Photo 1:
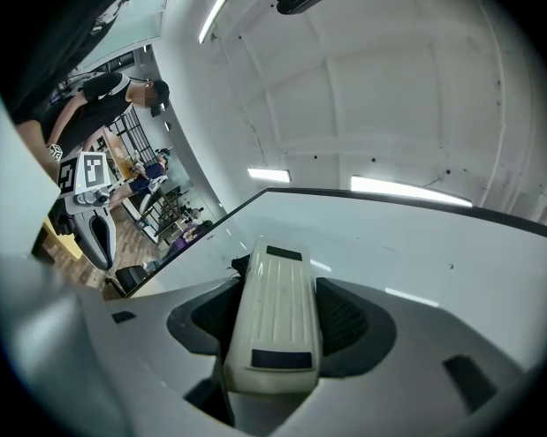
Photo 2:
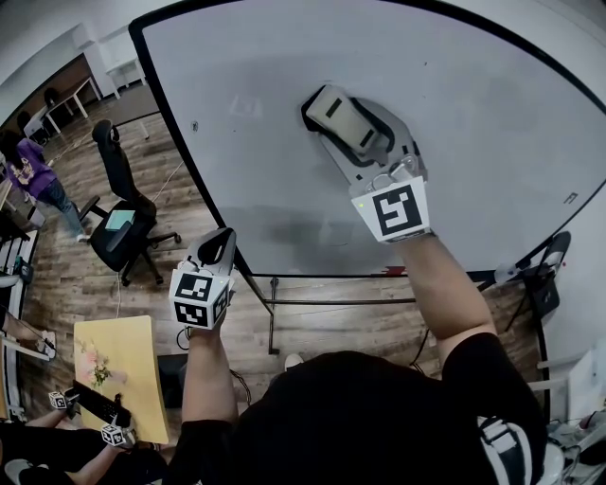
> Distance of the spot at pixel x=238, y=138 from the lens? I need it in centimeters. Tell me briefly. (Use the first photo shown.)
Around 350 centimeters.
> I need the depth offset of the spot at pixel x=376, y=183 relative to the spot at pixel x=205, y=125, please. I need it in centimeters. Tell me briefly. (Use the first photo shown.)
Estimated -191 centimeters.
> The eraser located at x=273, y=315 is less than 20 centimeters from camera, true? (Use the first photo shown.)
Yes.
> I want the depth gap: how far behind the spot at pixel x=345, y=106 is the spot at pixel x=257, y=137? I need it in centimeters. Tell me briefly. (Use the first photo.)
186 centimeters behind.
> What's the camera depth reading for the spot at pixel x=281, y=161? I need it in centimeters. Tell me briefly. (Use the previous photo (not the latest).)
Looks like 330 centimeters.
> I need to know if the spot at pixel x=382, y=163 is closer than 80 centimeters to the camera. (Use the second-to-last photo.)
No.
